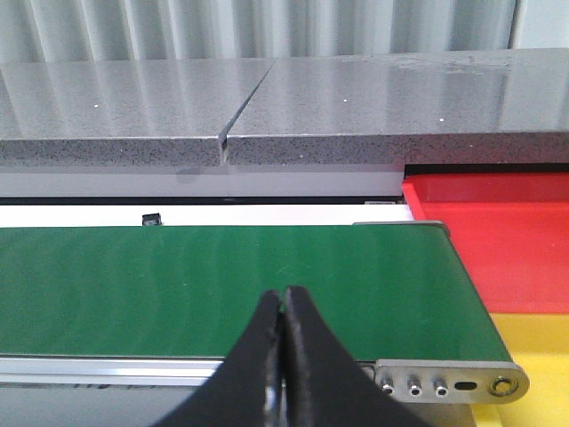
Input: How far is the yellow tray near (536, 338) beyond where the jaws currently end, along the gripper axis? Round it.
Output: approx. 0.17 meters
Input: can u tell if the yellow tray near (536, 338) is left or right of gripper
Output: right
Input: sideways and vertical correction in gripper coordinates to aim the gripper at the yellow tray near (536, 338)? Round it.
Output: right by 0.18 meters / down by 0.14 meters
